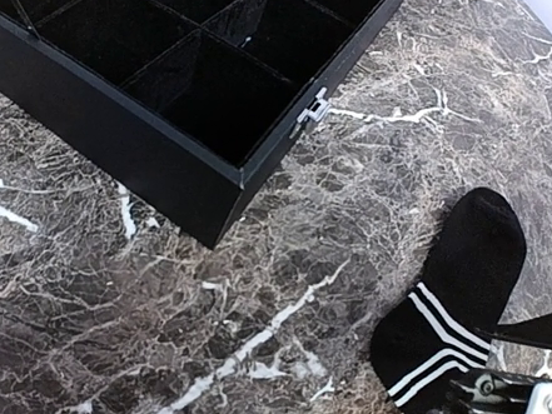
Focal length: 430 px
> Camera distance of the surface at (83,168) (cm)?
23.9 cm.
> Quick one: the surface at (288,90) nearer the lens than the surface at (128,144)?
No.
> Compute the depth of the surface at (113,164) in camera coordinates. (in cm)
22.8 cm.
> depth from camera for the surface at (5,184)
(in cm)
21.9 cm.
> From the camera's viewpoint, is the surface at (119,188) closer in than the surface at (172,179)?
No.
